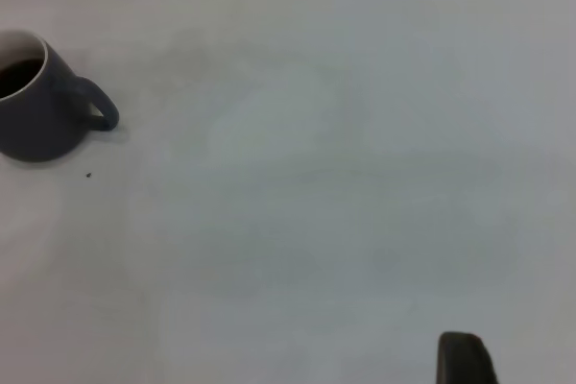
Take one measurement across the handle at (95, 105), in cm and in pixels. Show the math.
Real size ≈ 4.9 cm
Edge pixels: (78, 77), (110, 129)
Apparent size = √((110 − 78)² + (129 − 77)²) = 61 px
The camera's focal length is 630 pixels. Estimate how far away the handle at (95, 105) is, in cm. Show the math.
Distance from the camera = focal length × real size ÷ apparent size = 630 × 4.9 ÷ 61 = 50.6 cm
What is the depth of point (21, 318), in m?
0.437
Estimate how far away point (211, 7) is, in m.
0.575
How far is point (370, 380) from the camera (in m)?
0.409
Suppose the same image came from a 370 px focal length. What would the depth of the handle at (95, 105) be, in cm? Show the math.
Distance from the camera = focal length × real size ÷ apparent size = 370 × 4.9 ÷ 61 = 29.7 cm
